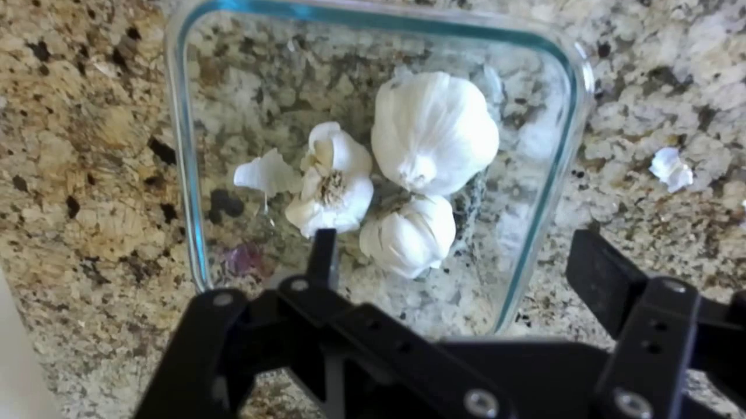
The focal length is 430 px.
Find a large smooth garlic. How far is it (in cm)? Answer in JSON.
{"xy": [435, 137], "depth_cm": 19.0}
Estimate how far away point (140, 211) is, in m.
0.282
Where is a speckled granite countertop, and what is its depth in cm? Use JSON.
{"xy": [87, 233], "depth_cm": 29.6}
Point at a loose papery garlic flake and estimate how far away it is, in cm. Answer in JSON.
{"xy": [267, 173], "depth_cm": 25.0}
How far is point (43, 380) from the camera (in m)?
0.385
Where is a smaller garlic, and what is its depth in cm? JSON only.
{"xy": [411, 235], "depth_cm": 21.6}
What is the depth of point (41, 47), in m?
0.237
